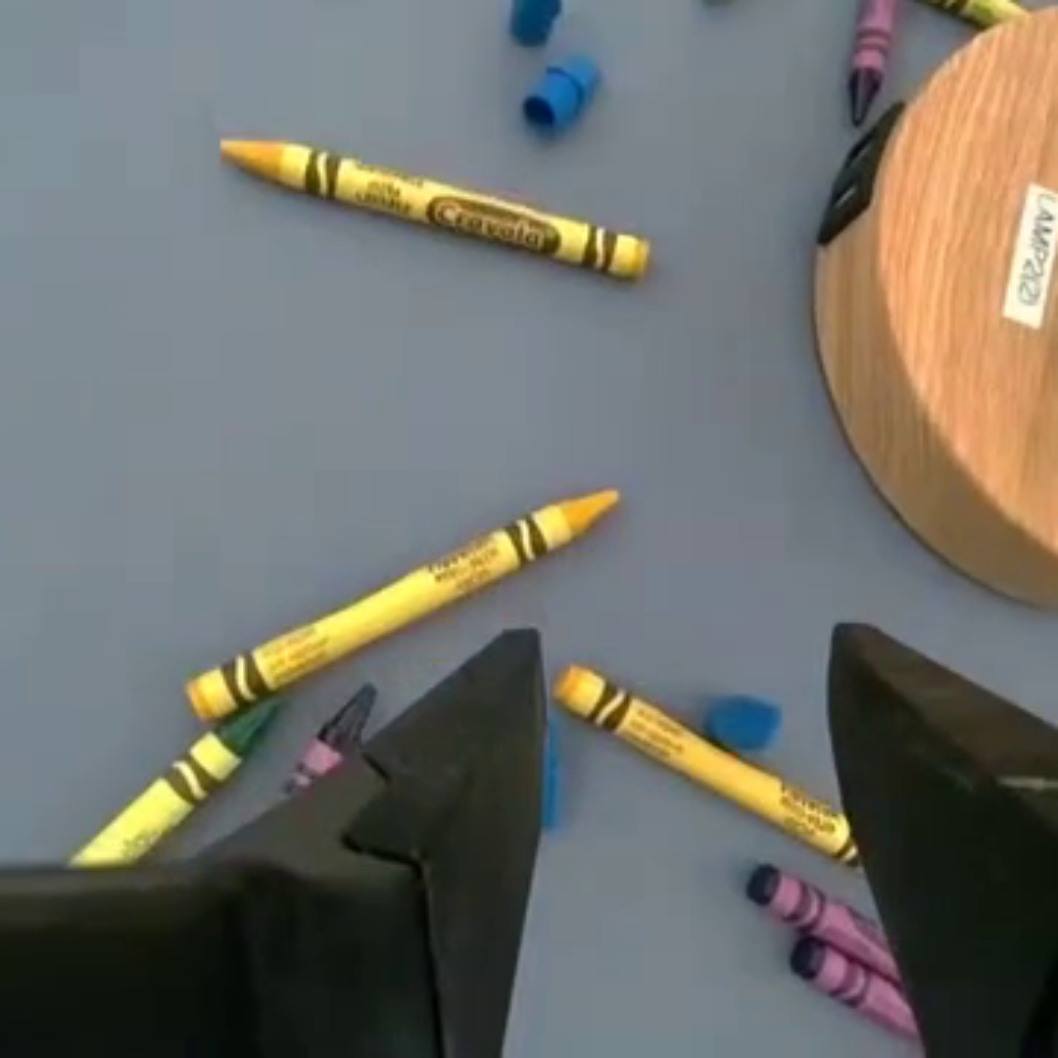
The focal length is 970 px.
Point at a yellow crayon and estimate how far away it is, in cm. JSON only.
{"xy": [312, 171], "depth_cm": 20.1}
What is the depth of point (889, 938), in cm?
9.2
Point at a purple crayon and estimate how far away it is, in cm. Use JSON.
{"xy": [783, 894], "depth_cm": 19.6}
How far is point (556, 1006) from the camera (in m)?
0.190
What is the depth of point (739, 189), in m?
0.231
